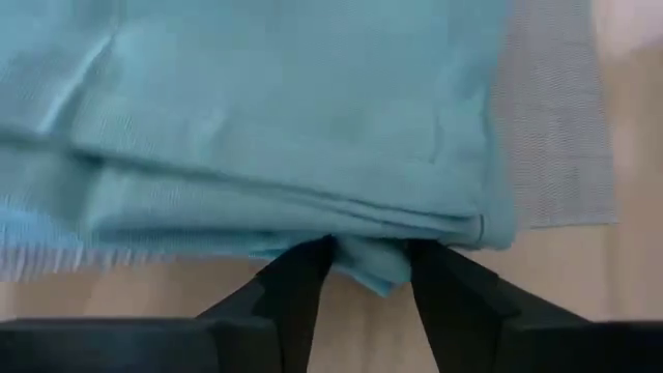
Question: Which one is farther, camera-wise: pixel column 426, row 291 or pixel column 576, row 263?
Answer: pixel column 576, row 263

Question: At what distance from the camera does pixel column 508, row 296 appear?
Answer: ~2.6 in

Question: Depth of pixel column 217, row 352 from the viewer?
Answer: ~1.4 in

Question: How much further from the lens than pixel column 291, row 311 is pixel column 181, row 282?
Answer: ~1.4 in

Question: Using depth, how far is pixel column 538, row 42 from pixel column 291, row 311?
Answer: ~6.9 in

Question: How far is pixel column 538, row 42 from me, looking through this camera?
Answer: ~6.5 in

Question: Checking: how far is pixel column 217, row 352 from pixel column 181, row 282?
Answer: ~3.0 in

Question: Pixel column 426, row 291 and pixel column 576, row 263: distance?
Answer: ~4.4 in

